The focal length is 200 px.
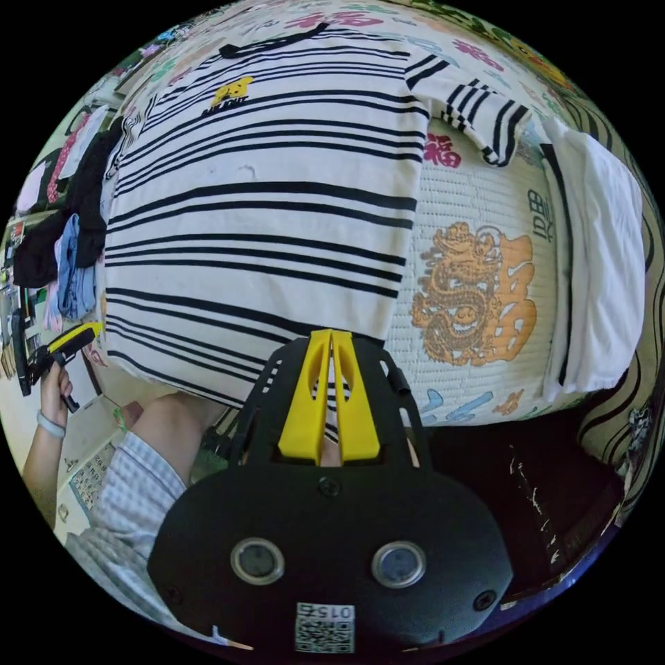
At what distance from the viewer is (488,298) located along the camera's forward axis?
185mm

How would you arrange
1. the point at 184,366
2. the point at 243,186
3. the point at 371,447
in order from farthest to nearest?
the point at 184,366 > the point at 243,186 > the point at 371,447

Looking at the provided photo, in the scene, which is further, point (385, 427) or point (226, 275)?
point (226, 275)

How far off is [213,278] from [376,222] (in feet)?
0.64

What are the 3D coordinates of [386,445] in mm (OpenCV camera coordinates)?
(18, 36, 61)

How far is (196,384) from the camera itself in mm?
262

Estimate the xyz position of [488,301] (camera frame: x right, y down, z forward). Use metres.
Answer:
(0.179, -0.045, 0.186)

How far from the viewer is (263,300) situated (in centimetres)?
20.8

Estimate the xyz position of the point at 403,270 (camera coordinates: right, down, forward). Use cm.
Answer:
(6.9, -7.1, 18.6)

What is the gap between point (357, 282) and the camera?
0.20m

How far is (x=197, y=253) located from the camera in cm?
19.2

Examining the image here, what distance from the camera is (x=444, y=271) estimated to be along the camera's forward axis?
7.14 inches

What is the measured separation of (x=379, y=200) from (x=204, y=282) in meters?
0.22

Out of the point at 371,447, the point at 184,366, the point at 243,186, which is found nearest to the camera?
the point at 371,447

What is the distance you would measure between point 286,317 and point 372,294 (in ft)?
0.32

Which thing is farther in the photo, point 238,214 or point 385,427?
point 238,214

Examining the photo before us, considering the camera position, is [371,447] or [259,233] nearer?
[371,447]

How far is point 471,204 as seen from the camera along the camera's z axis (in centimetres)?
15.3

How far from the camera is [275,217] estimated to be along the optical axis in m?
0.18

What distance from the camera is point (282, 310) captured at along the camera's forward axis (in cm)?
21.1

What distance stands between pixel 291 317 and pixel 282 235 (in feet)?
0.29

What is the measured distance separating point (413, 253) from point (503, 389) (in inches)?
9.50

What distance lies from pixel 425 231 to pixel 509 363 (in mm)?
211
